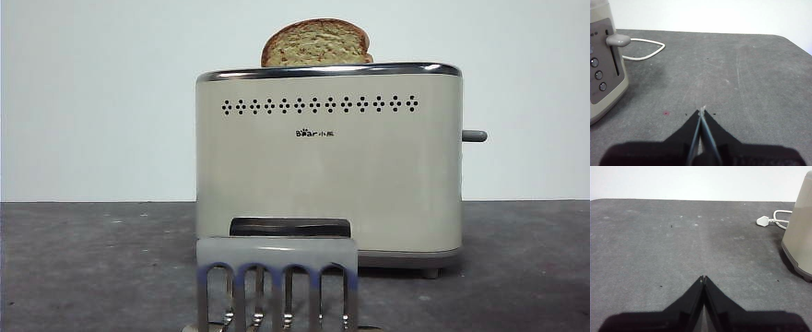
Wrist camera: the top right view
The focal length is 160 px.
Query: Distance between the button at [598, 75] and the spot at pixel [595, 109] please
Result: Approx. 2.0 inches.
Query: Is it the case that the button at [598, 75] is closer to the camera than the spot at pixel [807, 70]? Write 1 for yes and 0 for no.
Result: 1
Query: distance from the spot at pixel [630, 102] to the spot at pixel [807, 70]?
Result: Approx. 18.7 inches.
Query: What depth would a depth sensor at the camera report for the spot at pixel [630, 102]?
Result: Approx. 11.9 inches.
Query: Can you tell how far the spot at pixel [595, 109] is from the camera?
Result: Approx. 9.2 inches.
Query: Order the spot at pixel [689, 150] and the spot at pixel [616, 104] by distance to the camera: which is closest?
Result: The spot at pixel [689, 150].
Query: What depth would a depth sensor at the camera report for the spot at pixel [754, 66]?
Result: Approx. 18.3 inches.
